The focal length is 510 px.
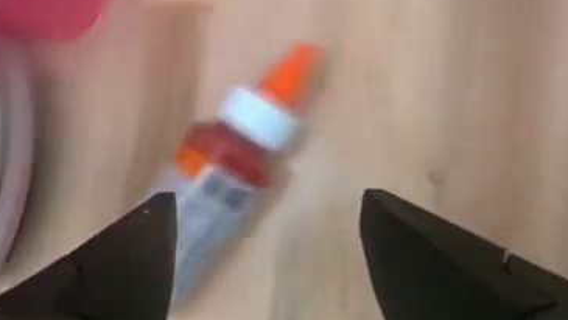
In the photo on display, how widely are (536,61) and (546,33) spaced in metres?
0.011

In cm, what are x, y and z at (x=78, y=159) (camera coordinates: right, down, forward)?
(-9.4, 0.0, 22.2)

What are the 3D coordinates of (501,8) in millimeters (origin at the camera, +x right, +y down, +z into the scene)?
(79, -56, 189)

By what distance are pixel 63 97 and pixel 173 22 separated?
0.064 m

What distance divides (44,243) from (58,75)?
0.079 metres

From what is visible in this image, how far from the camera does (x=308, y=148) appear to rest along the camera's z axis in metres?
0.200

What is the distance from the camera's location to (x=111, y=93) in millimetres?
220

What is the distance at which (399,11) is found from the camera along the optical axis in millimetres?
196

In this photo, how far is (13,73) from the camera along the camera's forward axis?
0.200 m

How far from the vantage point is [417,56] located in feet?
0.635

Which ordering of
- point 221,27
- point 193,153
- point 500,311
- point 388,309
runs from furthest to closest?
point 221,27 > point 193,153 > point 388,309 > point 500,311

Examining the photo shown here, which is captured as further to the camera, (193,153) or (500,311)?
(193,153)

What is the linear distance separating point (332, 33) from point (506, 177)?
0.270 feet

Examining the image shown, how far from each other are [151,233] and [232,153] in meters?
0.093

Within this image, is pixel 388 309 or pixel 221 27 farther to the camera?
pixel 221 27

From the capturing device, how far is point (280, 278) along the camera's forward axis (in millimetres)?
199

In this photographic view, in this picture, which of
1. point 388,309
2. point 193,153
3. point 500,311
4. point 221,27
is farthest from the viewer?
point 221,27

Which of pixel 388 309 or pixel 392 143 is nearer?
pixel 388 309

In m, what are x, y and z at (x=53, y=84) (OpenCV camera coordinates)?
(-0.110, -0.036, 0.227)

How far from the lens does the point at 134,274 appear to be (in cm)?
7.1

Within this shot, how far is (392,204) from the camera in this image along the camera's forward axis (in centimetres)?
10.1

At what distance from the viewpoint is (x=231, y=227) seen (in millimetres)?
182

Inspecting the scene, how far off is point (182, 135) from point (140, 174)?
0.025m
